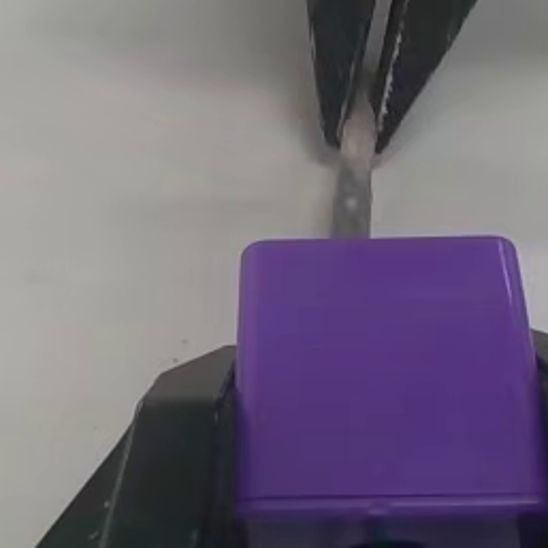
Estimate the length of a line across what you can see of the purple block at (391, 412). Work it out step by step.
Actual span ≈ 2.8 cm
Edge pixels: (240, 416), (540, 410)
Apparent span = √((540 − 240)² + (416 − 410)²) = 300 px
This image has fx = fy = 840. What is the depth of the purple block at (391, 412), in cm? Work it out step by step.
Distance from the camera = focal length × actual span ÷ apparent span = 840 × 2.8 ÷ 300 = 7.8 cm
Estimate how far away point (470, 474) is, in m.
0.074
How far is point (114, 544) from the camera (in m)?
0.062
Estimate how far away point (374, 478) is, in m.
0.074
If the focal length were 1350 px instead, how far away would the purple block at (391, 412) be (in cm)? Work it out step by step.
Distance from the camera = focal length × actual span ÷ apparent span = 1350 × 2.8 ÷ 300 = 12.6 cm
